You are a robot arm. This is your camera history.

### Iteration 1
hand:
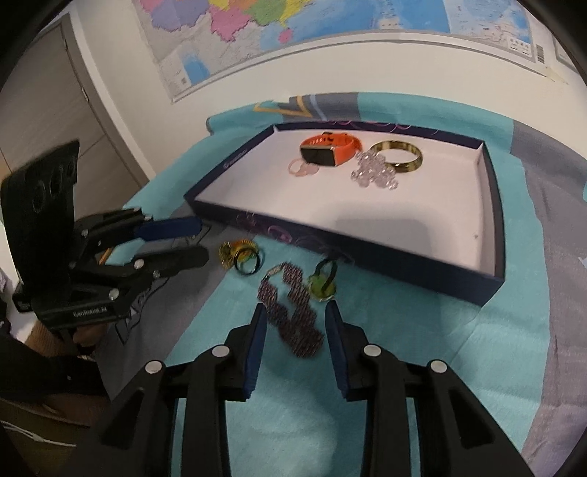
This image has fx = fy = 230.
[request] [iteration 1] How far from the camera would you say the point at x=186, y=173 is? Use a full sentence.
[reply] In camera coordinates, the point at x=186, y=173 has a depth of 370 millimeters.

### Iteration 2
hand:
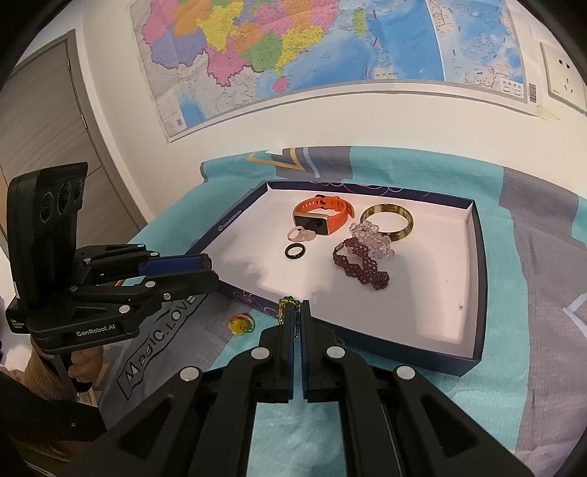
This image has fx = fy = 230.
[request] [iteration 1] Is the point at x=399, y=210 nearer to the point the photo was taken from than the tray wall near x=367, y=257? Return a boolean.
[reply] False
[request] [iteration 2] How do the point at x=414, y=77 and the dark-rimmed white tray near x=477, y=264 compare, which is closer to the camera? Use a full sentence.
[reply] For the point at x=414, y=77 versus the dark-rimmed white tray near x=477, y=264, closer to the camera is the dark-rimmed white tray near x=477, y=264.
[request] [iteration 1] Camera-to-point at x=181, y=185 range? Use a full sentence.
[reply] The distance from the camera to the point at x=181, y=185 is 339 millimeters.
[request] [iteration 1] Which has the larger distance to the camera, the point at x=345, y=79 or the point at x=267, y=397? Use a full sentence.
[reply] Of the point at x=345, y=79 and the point at x=267, y=397, the more distant from the viewpoint is the point at x=345, y=79.
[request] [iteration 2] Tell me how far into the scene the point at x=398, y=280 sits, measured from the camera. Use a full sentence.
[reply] The point at x=398, y=280 has a depth from the camera of 183 millimeters.
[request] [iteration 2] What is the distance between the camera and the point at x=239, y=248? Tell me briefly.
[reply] The camera depth at the point at x=239, y=248 is 278 millimeters.
